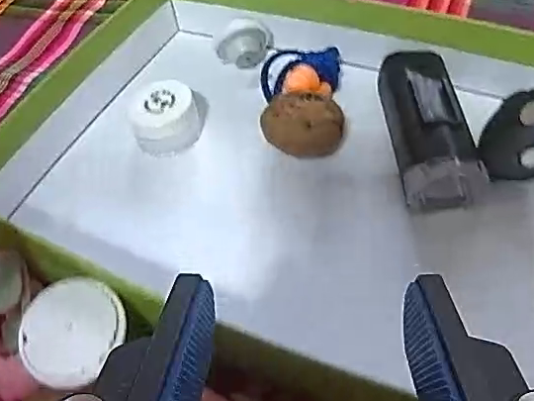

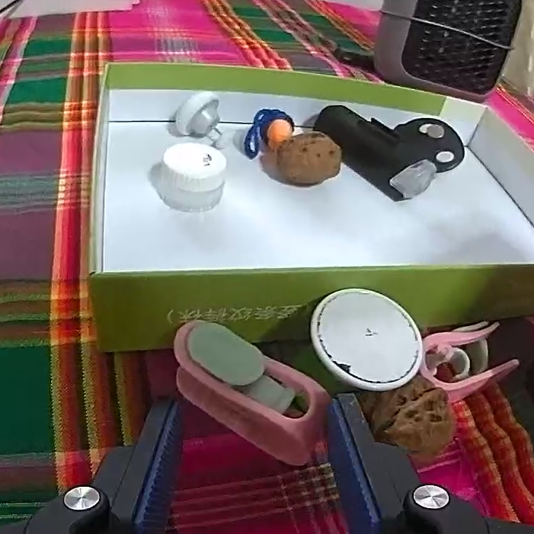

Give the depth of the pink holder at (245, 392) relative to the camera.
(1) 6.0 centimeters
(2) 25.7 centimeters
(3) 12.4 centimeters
3
